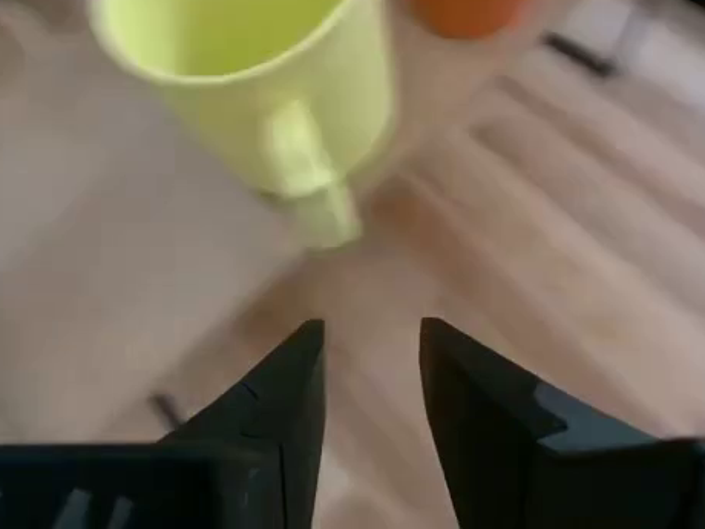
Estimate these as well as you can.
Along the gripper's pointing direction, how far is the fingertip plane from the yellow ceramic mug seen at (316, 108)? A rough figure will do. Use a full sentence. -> Measured along the approach axis, the fingertips are short of the yellow ceramic mug seen at (316, 108) by 7 centimetres.
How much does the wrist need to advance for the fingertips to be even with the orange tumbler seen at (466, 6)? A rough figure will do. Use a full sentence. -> The orange tumbler seen at (466, 6) lies ahead of the gripper tips, along the gripper axis, by 13 centimetres.
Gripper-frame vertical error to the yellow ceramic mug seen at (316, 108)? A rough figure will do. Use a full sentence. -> For the arm to point straight at the yellow ceramic mug seen at (316, 108), its up/down shift in the gripper's own frame is 4 centimetres up.
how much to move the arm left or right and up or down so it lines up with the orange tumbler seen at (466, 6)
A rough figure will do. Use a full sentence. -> The sideways and vertical offset from the gripper's axis to the orange tumbler seen at (466, 6) is 4 centimetres to the right and 8 centimetres up.
